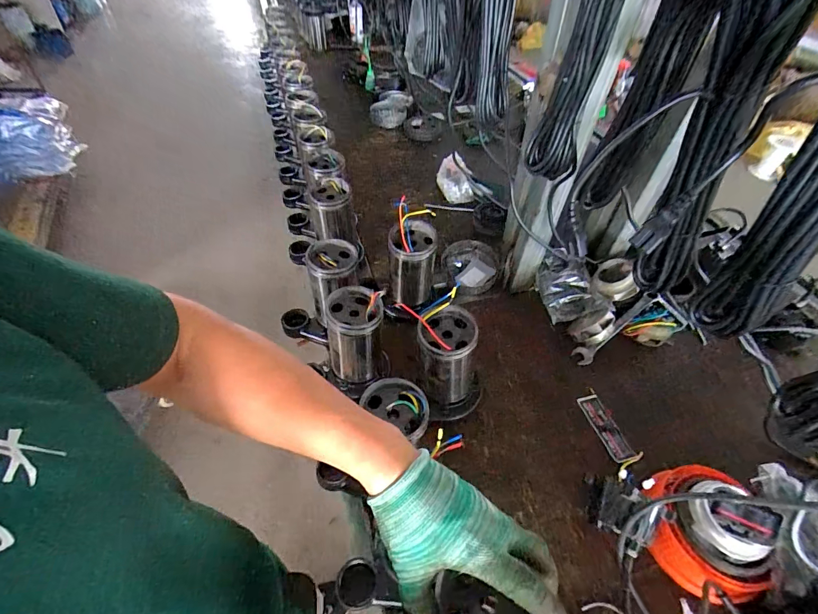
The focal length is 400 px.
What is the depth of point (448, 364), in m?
0.607
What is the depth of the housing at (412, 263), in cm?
79.0
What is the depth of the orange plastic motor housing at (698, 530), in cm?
54.3
